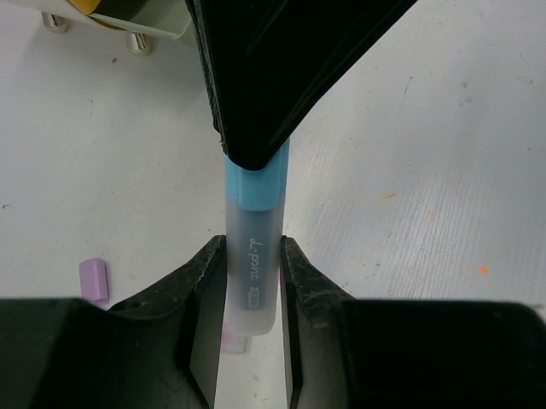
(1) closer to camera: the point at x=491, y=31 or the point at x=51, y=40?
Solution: The point at x=491, y=31.
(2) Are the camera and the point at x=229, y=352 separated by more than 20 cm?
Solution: Yes.
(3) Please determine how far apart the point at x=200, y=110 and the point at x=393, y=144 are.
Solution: 19.9 cm.
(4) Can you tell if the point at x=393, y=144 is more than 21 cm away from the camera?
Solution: Yes.
